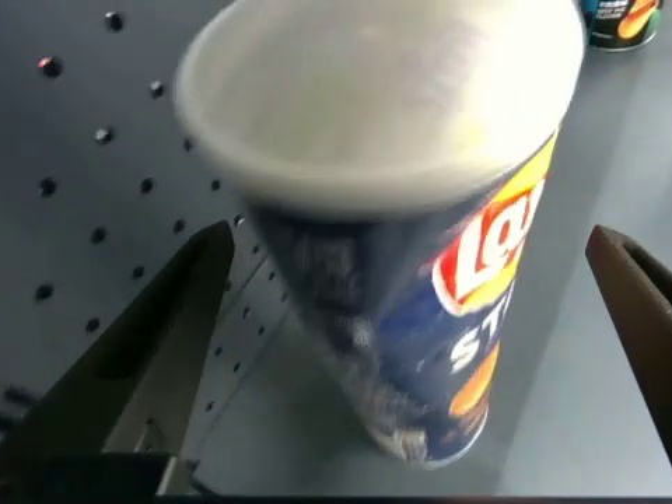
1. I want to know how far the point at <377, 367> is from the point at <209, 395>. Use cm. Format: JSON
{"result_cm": 16.8}
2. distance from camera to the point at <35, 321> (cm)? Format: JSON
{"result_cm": 18.7}
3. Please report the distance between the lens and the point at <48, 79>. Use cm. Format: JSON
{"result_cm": 16.5}
